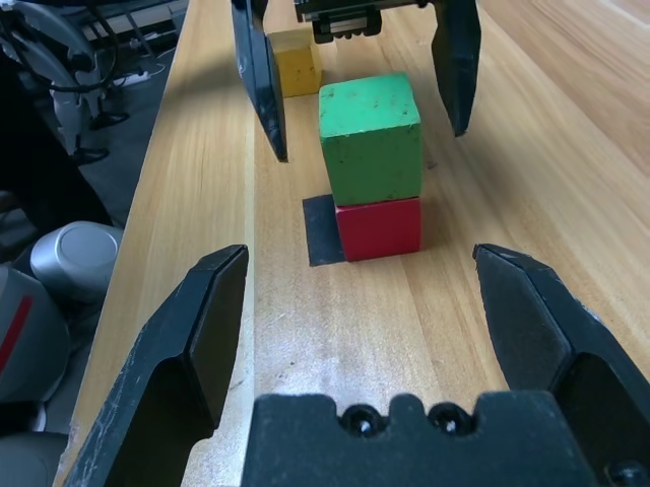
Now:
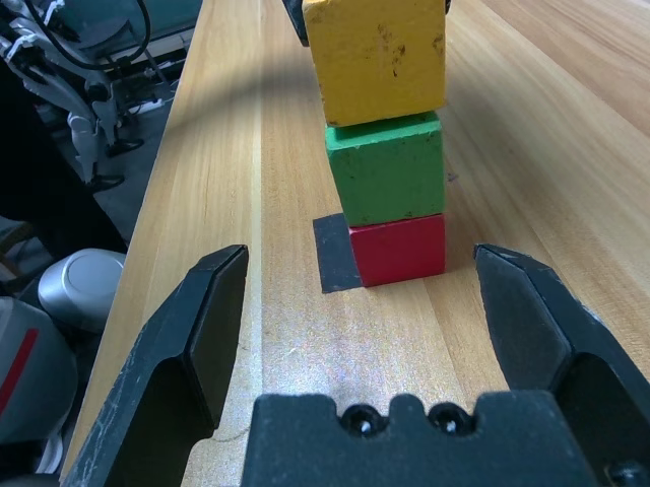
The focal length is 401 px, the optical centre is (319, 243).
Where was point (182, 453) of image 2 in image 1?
on the gripper
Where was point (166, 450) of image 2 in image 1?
on the gripper
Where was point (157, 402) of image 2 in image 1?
on the gripper
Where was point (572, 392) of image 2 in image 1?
on the gripper
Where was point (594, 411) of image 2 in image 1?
on the gripper
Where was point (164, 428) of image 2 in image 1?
on the gripper
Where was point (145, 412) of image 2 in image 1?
on the gripper
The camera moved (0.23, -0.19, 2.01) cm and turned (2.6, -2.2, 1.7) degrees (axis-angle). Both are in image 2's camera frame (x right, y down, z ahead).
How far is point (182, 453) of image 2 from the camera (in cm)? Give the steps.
Same point in image 1: it moves with the camera, so can't triangulate
Estimated depth ~ 8.5 cm
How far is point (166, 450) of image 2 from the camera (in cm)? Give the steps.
Same point in image 1: it moves with the camera, so can't triangulate
Estimated depth ~ 8.0 cm
